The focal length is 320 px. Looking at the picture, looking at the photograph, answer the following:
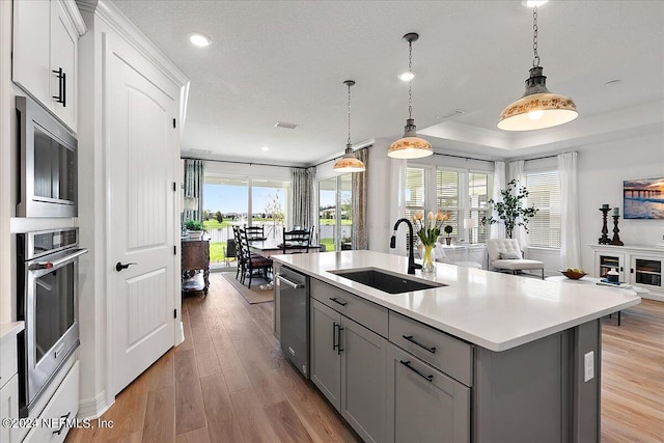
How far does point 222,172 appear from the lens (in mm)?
7629

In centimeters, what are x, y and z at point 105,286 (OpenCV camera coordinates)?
(-152, 44, 214)

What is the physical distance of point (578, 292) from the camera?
1745 millimetres

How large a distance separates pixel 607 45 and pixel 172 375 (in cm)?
449

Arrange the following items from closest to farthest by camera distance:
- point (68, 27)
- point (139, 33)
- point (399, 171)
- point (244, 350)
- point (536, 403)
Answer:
point (536, 403)
point (68, 27)
point (139, 33)
point (244, 350)
point (399, 171)

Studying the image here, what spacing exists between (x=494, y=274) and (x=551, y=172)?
5.75 metres

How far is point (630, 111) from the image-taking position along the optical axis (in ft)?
15.4

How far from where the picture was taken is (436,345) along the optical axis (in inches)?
50.3

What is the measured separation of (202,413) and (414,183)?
544 centimetres

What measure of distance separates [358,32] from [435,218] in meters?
1.55

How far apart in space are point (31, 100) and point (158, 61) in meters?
1.63

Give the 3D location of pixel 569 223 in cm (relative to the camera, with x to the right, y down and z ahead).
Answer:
(454, 4, 610)

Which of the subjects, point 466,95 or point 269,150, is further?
point 269,150

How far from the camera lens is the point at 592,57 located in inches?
112

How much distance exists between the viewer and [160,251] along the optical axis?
2.79 metres

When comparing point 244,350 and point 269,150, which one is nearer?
point 244,350

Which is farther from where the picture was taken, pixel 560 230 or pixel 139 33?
pixel 560 230

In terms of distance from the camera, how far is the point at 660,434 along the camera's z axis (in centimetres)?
189

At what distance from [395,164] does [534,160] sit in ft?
11.3

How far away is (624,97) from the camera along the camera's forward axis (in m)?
4.24

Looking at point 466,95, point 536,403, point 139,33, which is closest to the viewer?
point 536,403

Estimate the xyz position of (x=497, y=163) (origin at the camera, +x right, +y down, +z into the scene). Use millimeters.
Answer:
(3777, -1326, 7270)

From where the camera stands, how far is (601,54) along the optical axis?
279 cm
